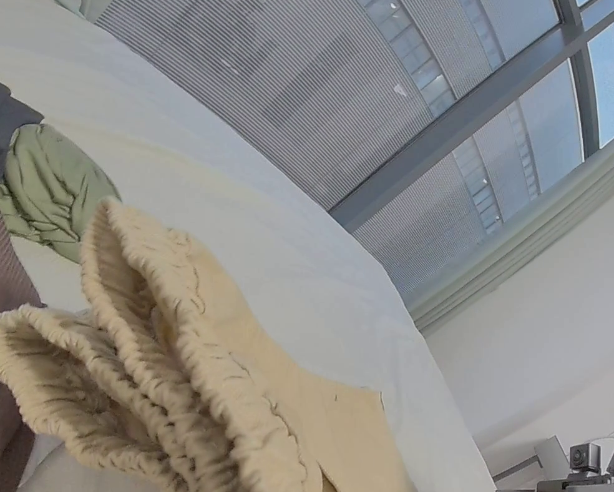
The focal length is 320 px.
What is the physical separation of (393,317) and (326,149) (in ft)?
2.643

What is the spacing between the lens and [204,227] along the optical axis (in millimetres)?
395

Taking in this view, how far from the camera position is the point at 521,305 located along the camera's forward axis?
1.905m

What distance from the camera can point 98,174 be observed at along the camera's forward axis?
0.759ft

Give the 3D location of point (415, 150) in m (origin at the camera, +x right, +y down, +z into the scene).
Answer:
(0.506, -0.454, 1.523)

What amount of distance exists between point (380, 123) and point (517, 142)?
0.801m

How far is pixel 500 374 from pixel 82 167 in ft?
7.384

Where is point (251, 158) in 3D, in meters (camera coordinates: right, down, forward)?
(-0.157, -0.261, 0.966)

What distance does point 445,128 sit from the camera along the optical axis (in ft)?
4.837

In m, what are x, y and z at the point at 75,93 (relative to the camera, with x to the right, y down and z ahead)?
(-0.299, -0.227, 0.368)

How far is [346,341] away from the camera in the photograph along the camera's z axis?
526 millimetres

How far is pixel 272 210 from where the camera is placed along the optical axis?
704 millimetres

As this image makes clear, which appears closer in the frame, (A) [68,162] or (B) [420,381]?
(A) [68,162]

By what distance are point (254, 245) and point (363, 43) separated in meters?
1.124

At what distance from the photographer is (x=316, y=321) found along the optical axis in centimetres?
47.9

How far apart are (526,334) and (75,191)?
229.5 cm

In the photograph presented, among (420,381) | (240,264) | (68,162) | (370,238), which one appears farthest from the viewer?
(370,238)

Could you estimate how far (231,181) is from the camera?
2.002 ft

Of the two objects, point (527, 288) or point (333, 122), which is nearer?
point (333, 122)

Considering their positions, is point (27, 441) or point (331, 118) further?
point (331, 118)

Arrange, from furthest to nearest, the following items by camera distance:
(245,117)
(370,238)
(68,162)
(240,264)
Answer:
(370,238)
(245,117)
(240,264)
(68,162)

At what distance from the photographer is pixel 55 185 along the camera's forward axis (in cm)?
19.1

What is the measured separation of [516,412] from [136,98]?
2296mm
